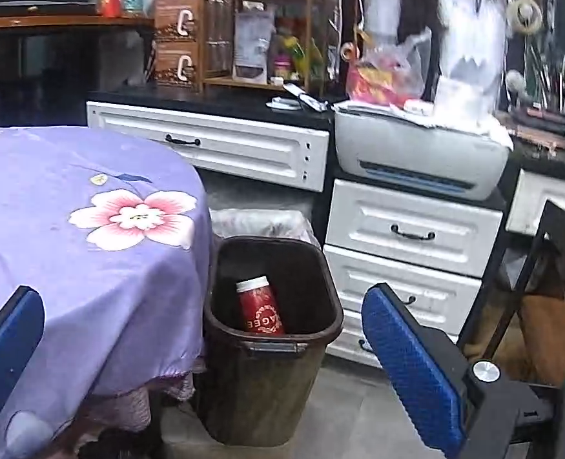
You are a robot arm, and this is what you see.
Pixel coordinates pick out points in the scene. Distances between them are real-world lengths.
distance from pixel (79,254) to pixel (221,326): 24 centimeters
pixel (511,152) range from camera: 75 centimeters
pixel (511,152) to pixel (234,26) dist: 91 centimeters
pixel (79,254) camera depth: 35 centimeters
depth at pixel (234,26): 115 centimeters
